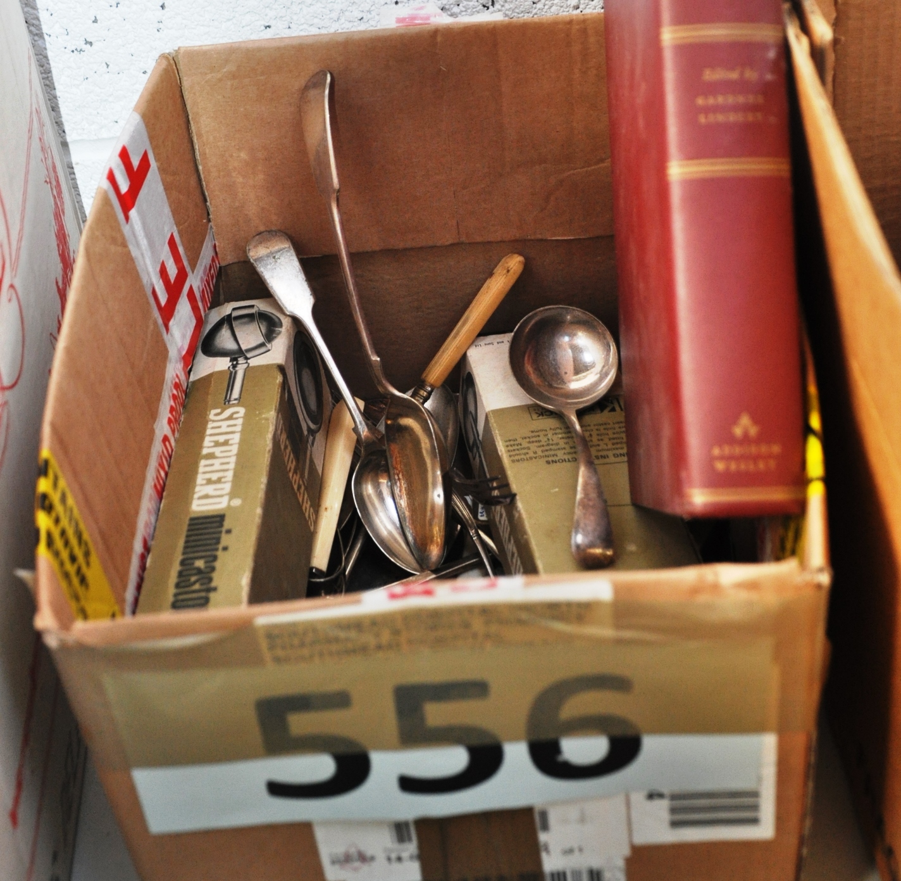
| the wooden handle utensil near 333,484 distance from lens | 0.57 meters. |
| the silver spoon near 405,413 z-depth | 0.57 meters. |
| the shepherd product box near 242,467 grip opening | 0.06 meters. |
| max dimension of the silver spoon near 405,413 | 0.20 meters. |
